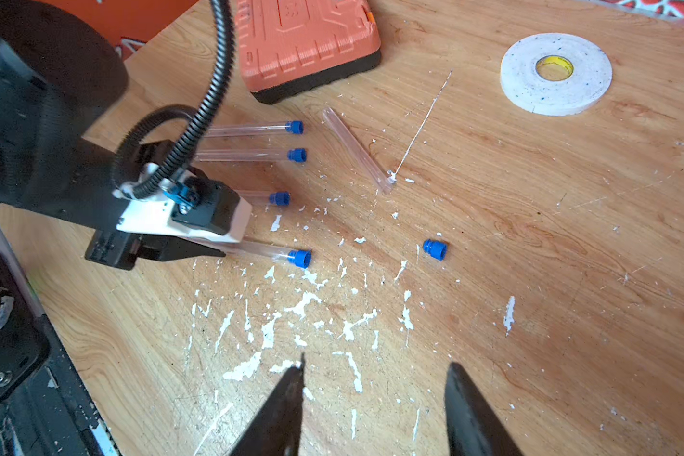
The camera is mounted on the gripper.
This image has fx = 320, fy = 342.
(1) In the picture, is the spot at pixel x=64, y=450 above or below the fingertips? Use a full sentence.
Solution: In the picture, the spot at pixel x=64, y=450 is below the fingertips.
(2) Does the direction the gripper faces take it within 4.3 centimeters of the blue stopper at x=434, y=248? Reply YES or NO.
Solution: NO
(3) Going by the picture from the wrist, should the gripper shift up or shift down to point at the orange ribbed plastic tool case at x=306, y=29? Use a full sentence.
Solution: In the wrist camera image, pointing straight at the orange ribbed plastic tool case requires the gripper to move up.
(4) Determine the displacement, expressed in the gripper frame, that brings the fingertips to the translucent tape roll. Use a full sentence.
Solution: Measured from the fingertips in the gripper frame, the translucent tape roll lies 23.0 centimeters to the right, 6.0 centimeters up and 38.1 centimeters forward.
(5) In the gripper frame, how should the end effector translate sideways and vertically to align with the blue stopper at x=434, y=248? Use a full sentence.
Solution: To line the gripper up with the blue stopper at x=434, y=248 in its own frame, it should move 5.5 centimeters to the right and 9.1 centimeters down.
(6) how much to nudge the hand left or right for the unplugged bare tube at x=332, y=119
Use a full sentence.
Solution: With respect to the gripper tips, the lateral displacement of the unplugged bare tube at x=332, y=119 is 6.0 centimeters to the left.
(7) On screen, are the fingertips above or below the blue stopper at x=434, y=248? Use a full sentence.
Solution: In the 2D image, the fingertips are below the blue stopper at x=434, y=248.
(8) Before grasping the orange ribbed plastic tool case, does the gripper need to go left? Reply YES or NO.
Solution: YES
